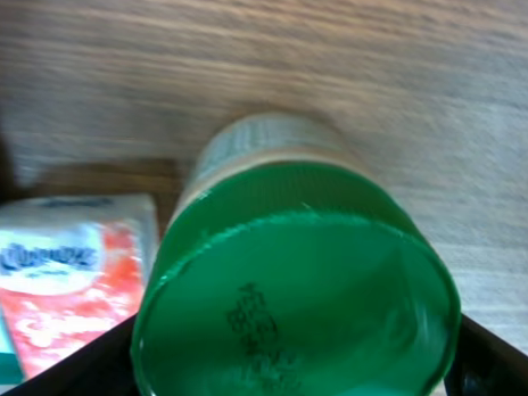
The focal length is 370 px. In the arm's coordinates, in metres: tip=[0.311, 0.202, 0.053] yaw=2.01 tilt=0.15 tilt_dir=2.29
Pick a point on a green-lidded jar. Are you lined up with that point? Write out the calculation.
Green-lidded jar: at (300, 306)
Going straight down, the gripper lands at: (279, 217)
Gap right in the image ≈ -0.003 m
Gap up in the image ≈ 0.025 m (measured parallel to the ground, though from here the point appears below the landing spot)
Image right, in the arm's axes = (cos(yaw), sin(yaw)) = (cos(2.01), sin(2.01)) = (-0.425, 0.905)
Image up, in the arm's axes = (-sin(yaw), cos(yaw)) = (-0.905, -0.425)
Move = gap right · image right + gap up · image up = -0.003 · (-0.425, 0.905) + 0.025 · (-0.905, -0.425) = (-0.021, -0.013) m
New position = tip + move = (0.311, 0.202) + (-0.021, -0.013) = (0.290, 0.189) m
Distance to move = √((-0.021)² + (-0.013)²) = 0.025 m
Lined up (within 0.02 m)? 0.025 ≥ 0.02, so no
